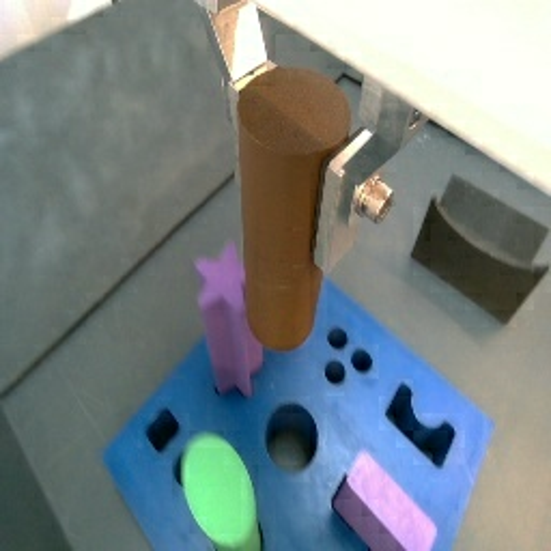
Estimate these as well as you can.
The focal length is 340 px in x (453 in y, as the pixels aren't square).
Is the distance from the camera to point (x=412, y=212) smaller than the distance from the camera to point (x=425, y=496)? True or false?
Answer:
False
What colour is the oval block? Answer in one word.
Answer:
Green
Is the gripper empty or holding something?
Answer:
The gripper is holding a brown cylinder.
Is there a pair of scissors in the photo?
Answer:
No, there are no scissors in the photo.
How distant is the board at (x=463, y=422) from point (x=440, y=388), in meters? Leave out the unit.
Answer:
0.026
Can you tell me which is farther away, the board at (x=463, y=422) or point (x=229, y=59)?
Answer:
board at (x=463, y=422)
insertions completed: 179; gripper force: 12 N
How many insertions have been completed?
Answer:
179 insertions
